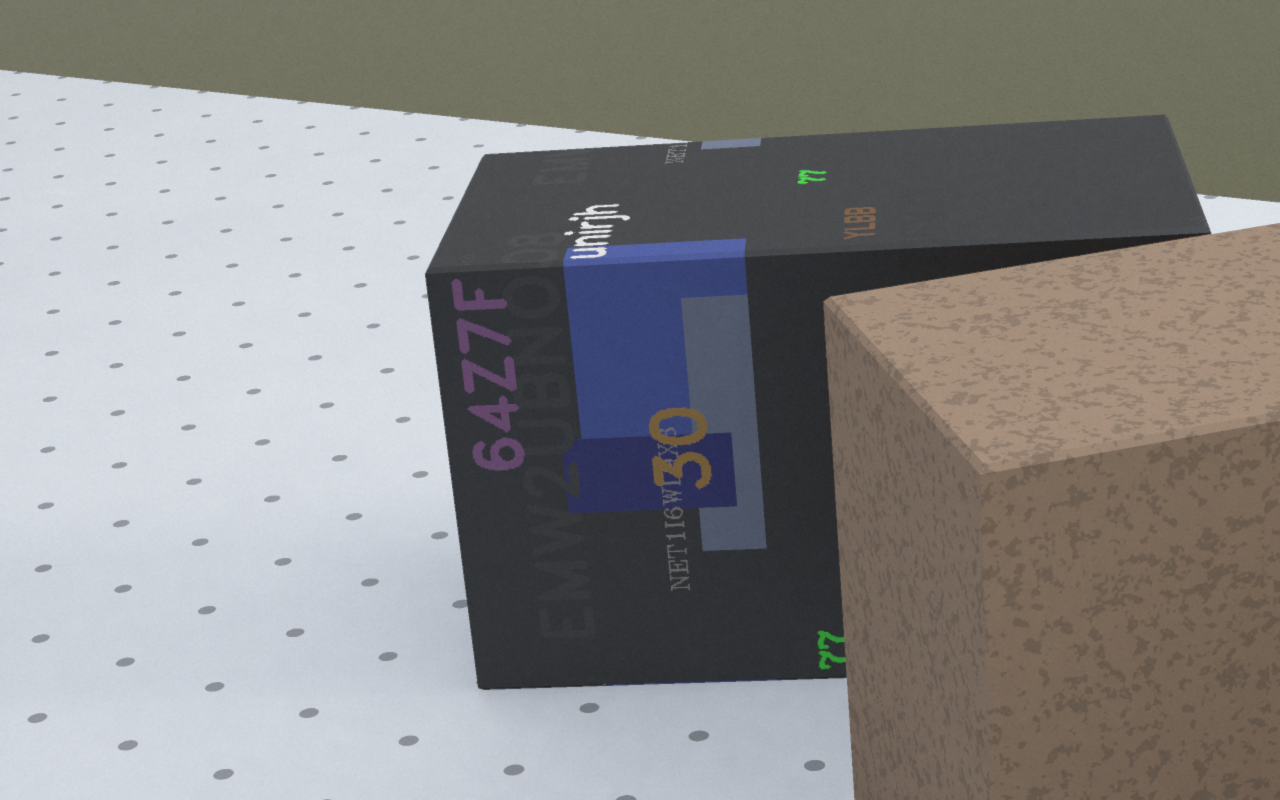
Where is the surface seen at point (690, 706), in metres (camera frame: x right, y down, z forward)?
(0.009, 0.052, 0.416)

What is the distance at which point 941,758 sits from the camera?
1.022 ft

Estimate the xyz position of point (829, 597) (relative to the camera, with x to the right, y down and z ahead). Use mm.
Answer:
(32, 33, 413)

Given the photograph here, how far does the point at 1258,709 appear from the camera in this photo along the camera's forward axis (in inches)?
11.68

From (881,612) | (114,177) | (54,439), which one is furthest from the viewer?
(114,177)

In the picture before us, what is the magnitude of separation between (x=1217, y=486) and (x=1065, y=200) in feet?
0.406

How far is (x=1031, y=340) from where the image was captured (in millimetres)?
310

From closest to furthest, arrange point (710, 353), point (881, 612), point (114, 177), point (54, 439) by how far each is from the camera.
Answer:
point (881, 612)
point (710, 353)
point (54, 439)
point (114, 177)

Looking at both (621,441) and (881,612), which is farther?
(621,441)

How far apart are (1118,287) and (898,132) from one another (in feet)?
0.409

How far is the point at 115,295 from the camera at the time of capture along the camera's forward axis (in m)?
0.638

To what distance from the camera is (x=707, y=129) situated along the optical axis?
10.414 feet

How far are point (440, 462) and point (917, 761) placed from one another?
0.215 meters

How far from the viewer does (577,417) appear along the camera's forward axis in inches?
15.93

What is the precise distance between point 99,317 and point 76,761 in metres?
0.226

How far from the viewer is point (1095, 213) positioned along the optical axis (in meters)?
0.393

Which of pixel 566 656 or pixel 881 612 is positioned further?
pixel 566 656

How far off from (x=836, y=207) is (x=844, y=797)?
0.097 meters

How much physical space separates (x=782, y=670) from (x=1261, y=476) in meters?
0.148

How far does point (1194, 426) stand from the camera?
28.1cm

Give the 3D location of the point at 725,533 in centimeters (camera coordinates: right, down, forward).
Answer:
(1.4, 2.2, 41.0)

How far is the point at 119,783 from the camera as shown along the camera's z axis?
409 mm
